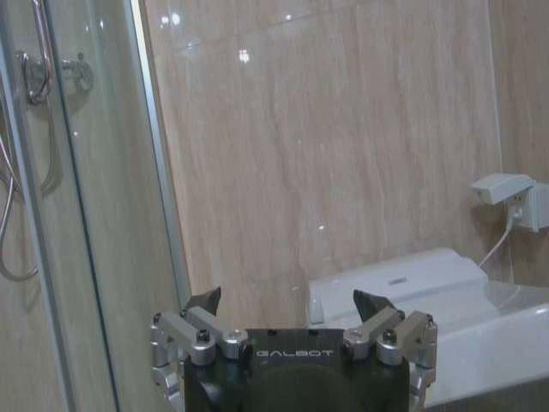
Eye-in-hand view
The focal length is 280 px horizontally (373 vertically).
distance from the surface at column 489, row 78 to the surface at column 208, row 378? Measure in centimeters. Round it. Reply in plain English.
The estimated distance from the surface at column 208, row 378 to the surface at column 489, row 78 is 104 centimeters.
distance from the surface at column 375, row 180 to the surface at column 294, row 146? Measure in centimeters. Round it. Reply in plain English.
The estimated distance from the surface at column 294, row 146 to the surface at column 375, row 180 is 26 centimeters.
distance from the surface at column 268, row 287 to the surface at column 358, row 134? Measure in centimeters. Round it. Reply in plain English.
The estimated distance from the surface at column 358, row 134 to the surface at column 268, row 287 is 45 centimeters.
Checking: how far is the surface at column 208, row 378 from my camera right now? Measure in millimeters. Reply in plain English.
The range from the camera to the surface at column 208, row 378 is 124 millimeters.
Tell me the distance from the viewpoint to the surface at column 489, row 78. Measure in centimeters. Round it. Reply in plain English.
Looking through the camera, the surface at column 489, row 78 is about 84 centimeters away.
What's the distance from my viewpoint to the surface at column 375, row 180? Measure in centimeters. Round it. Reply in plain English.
The surface at column 375, row 180 sits 86 centimeters from the camera.
